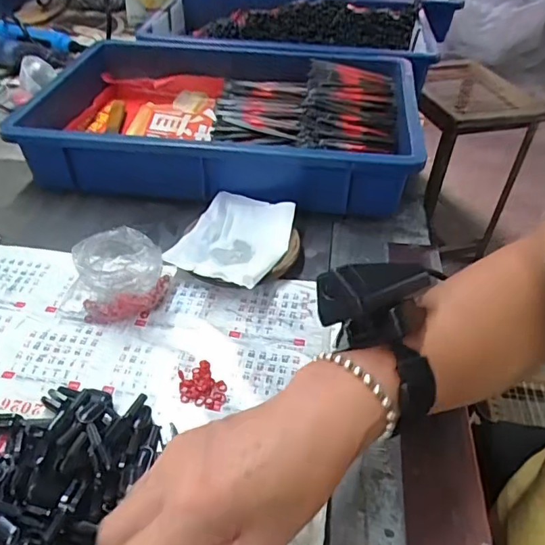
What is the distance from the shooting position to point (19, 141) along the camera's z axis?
0.541m

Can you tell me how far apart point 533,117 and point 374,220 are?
833 millimetres

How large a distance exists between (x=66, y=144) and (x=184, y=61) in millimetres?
283

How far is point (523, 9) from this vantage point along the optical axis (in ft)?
8.153

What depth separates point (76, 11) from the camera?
1128 mm

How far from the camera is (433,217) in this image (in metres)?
1.482

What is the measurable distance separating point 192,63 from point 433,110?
0.727m

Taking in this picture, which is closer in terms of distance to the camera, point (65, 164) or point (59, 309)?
point (59, 309)

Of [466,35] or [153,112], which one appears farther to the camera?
[466,35]

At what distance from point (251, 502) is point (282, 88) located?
0.580 m

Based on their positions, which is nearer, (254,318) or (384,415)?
(384,415)

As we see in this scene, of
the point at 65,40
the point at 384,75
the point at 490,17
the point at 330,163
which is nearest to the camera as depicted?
the point at 330,163

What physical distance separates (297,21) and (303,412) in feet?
2.647

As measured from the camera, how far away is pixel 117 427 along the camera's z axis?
33.6 cm

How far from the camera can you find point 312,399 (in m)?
0.261

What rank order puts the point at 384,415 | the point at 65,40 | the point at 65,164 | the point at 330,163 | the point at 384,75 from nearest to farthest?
the point at 384,415
the point at 330,163
the point at 65,164
the point at 384,75
the point at 65,40

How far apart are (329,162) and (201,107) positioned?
0.332 m

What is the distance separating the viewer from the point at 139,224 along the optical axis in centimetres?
56.1

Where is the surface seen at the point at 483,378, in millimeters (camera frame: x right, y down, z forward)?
(131, 66, 324)

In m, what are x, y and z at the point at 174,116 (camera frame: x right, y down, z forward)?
(-0.139, -0.220, 0.735)

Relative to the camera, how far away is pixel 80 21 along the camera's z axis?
1086mm

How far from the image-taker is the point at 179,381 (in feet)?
1.265

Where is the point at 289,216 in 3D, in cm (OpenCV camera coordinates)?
(1.6, -5.6, 51.7)
